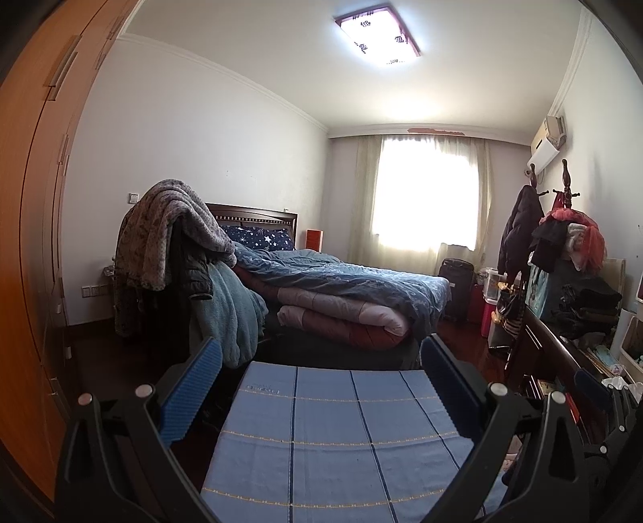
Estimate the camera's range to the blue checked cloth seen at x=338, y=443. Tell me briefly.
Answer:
Depth: 42 cm.
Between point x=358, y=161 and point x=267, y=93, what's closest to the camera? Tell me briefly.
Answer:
Point x=267, y=93 is in front.
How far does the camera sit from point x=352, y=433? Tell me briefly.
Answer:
Maybe 45 cm.
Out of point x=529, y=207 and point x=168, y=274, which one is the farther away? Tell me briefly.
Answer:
Point x=529, y=207 is deeper.
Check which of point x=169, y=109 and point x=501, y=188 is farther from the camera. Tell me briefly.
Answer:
Point x=501, y=188 lies farther out.
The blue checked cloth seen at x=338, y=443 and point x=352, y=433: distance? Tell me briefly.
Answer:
Straight line: 4 cm.
